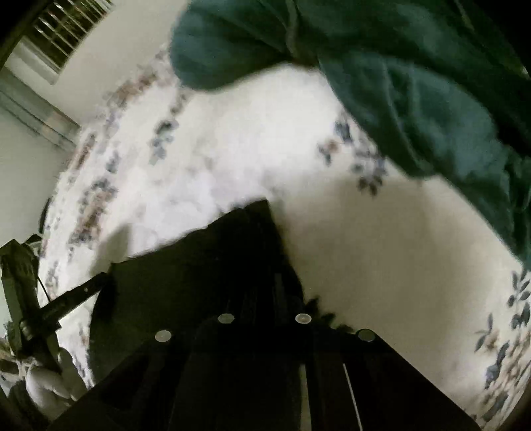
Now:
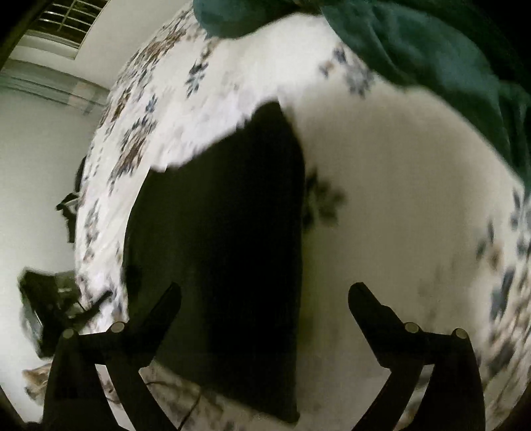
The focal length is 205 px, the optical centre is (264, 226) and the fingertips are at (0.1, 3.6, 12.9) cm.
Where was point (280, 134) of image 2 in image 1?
[266, 243]
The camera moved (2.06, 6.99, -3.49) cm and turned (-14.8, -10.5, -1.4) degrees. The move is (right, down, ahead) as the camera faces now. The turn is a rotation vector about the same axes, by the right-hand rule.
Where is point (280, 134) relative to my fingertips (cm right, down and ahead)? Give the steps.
In image 1: (266, 243)
Lens distortion: too large to triangulate
Depth by eye ≈ 18.9 cm
Right of the camera ≈ 1.6 cm
Down from the camera ≈ -9.2 cm
Offset = (right, down, depth) - fingertips = (1.6, -9.2, 18.9) - (0.1, 3.6, 12.9) = (1.5, -12.8, 6.0) cm
Between the fingers? no
